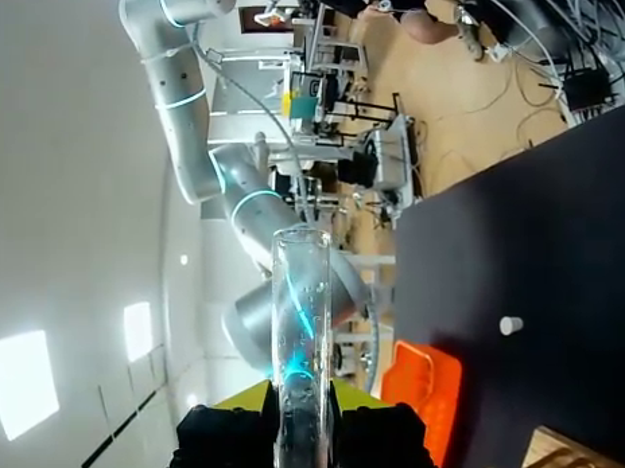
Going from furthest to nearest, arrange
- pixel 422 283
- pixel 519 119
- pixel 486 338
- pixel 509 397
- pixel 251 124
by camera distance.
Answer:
pixel 251 124 → pixel 519 119 → pixel 422 283 → pixel 486 338 → pixel 509 397

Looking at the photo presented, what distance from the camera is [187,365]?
394.5 centimetres

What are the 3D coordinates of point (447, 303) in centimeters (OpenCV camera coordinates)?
(23.7, 11.3, 44.8)

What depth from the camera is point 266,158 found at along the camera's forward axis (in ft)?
6.83

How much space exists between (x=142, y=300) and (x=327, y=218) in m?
3.56

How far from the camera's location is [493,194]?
1.133ft

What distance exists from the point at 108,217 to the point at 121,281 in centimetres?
68.8

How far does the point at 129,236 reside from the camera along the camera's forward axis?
8.554 feet

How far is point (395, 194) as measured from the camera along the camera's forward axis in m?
2.28

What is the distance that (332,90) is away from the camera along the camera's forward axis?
3.12m

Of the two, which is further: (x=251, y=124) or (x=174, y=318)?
(x=251, y=124)

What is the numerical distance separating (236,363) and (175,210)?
120.69 inches

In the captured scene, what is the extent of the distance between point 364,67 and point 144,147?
287.0 centimetres

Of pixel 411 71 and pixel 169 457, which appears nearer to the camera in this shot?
pixel 411 71

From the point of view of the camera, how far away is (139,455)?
1.94 metres

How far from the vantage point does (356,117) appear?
2.30m

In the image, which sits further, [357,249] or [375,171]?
[357,249]

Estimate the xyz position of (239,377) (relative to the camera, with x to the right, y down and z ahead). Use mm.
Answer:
(-1404, 2723, 4856)

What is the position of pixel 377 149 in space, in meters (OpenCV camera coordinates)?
(0.495, -0.649, 2.080)

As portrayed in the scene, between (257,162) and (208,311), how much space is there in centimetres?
381.7

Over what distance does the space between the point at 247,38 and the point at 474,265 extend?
716.6 centimetres

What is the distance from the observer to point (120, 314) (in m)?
2.28

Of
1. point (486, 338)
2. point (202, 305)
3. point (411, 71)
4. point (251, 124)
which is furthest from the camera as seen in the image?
point (251, 124)
